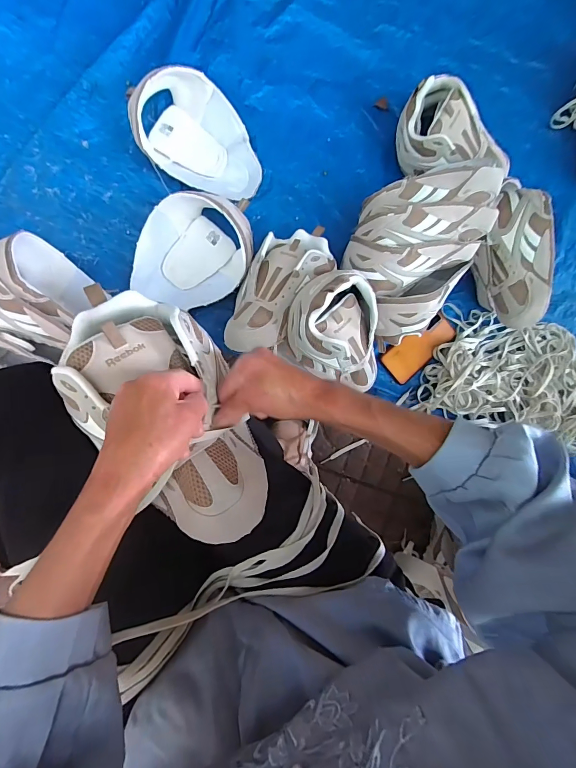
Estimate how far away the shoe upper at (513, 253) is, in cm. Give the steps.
Edge pixels: (548, 195), (498, 320)
Real span ≈ 24.5 cm
Apparent span = √((548 − 498)² + (320 − 195)²) = 135 px
Focal length ≈ 370 px
Depth = focal length × real span ÷ apparent span = 370 × 24.5 ÷ 135 = 67.1 cm
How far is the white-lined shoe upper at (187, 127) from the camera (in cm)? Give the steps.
Edge pixels: (140, 81), (254, 195)
Real span ≈ 28.7 cm
Apparent span = √((254 − 140)² + (195 − 81)²) = 161 px
Depth = focal length × real span ÷ apparent span = 370 × 28.7 ÷ 161 = 66.0 cm
